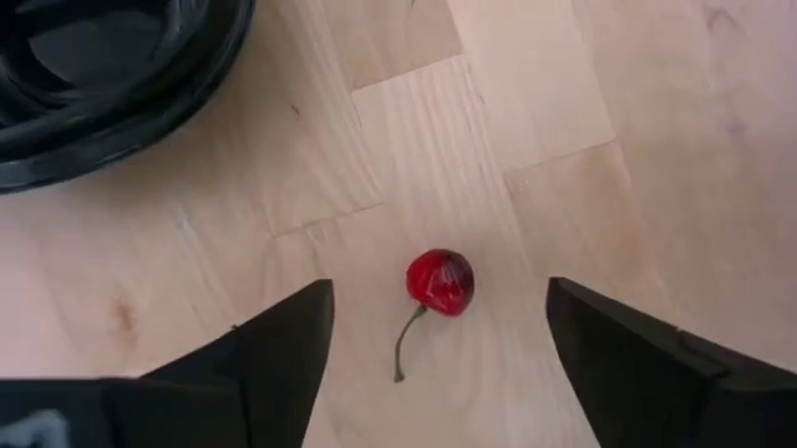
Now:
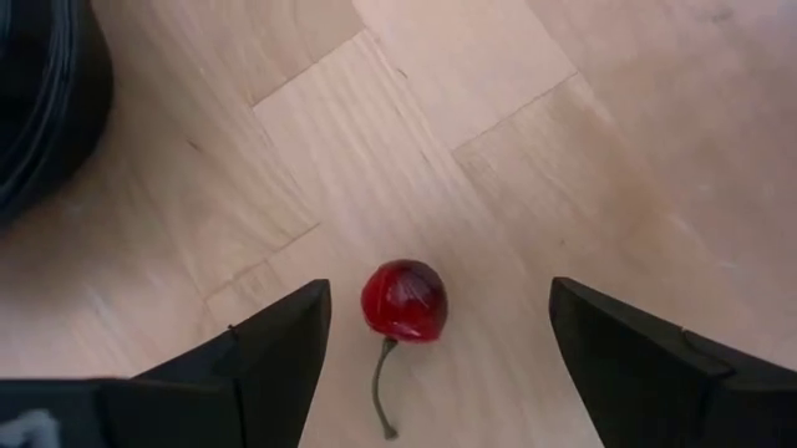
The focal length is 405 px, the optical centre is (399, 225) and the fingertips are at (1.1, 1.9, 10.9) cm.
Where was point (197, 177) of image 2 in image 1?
[291, 137]
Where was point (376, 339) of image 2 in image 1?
[412, 304]
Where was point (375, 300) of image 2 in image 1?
[418, 276]
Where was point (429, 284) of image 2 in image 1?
[465, 274]
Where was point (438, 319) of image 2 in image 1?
[464, 301]
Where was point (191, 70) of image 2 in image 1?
[306, 40]
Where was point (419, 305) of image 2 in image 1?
[453, 287]
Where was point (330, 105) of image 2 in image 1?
[417, 108]
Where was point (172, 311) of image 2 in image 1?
[245, 240]
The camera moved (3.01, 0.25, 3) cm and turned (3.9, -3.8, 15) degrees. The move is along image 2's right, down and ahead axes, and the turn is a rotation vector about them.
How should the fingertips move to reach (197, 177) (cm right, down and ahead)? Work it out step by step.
In image 1: (291, 137)
Lens distortion: small
Without the rotation = (291, 137) rotated by (-3.9, 3.8, -15) degrees = (305, 193)
Shift in x = 305 − 197 = 108 px
Pixels from centre = 305 − 399 = -94 px
Depth = (focal length × move right − pixels from centre × move ahead) ÷ shift = (405 × 3.01 − (-94) × 3) ÷ 108 = (1219.05 − (-282)) ÷ 108 = 1501.05 ÷ 108 = 13.9 cm
Right of the camera = (x − centre x) × depth ÷ focal length = (197 − 399) × 13.9 ÷ 405 = -6.9 cm
Down from the camera = (y − centre y) × depth ÷ focal length = (177 − 225) × 13.9 ÷ 405 = -1.6 cm
Offset = (right, down, depth) − fingertips = (-6.9, -1.6, 13.9) − (1.1, 1.9, 10.9) = (-8.0, -3.5, 3.0) cm
If I closed now, would that point be between the fingertips? no
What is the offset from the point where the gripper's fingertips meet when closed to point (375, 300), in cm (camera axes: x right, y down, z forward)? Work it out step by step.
In image 1: (418, 276)
Lens distortion: small
Without the rotation = (418, 276) rotated by (-3.9, 3.8, -15) degrees = (462, 294)
Shift in x = 462 − 375 = 87 px
Pixels from centre = 462 − 399 = 63 px
Depth = (focal length × move right − pixels from centre × move ahead) ÷ shift = (405 × 3.01 − 63 × 3) ÷ 87 = (1219.05 − 189) ÷ 87 = 1030.05 ÷ 87 = 11.8 cm
Right of the camera = (x − centre x) × depth ÷ focal length = (375 − 399) × 11.8 ÷ 405 = -0.7 cm
Down from the camera = (y − centre y) × depth ÷ focal length = (300 − 225) × 11.8 ÷ 405 = 2.2 cm
Offset = (right, down, depth) − fingertips = (-0.7, 2.2, 11.8) − (1.1, 1.9, 10.9) = (-1.8, 0.3, 0.9) cm
If I closed now, would that point be between the fingertips? maybe
